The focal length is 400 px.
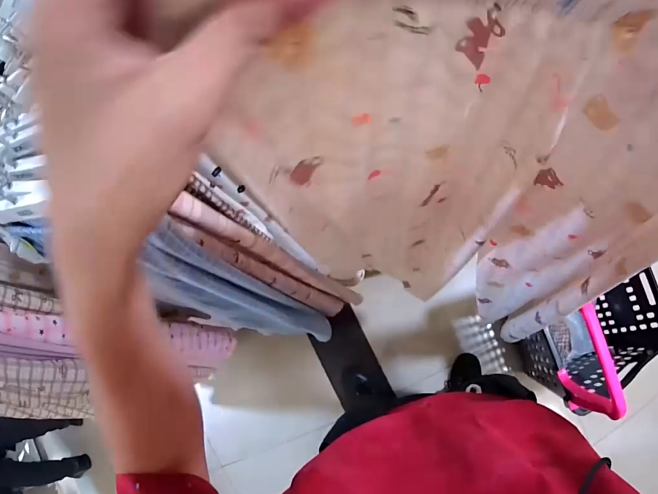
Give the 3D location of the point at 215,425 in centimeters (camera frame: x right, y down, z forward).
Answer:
(-49.2, 71.5, 145.8)

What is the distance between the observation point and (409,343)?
55.78 inches

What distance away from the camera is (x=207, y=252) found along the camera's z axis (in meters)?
0.447

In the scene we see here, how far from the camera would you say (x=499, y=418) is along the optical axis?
1.244ft

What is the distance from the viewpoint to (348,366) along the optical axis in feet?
4.813

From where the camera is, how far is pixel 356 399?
4.764 ft

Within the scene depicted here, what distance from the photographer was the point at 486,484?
0.906 ft

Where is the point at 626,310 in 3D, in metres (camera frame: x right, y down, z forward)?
(0.983, 0.205, 1.030)

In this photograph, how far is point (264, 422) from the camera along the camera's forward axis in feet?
4.780

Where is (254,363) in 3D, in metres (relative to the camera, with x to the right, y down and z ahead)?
(-0.300, 0.443, 1.473)

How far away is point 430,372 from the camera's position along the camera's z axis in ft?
4.513

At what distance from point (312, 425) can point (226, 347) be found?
51.0cm

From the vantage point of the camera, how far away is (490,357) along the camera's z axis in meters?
1.363

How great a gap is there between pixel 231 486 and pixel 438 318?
112.9 centimetres
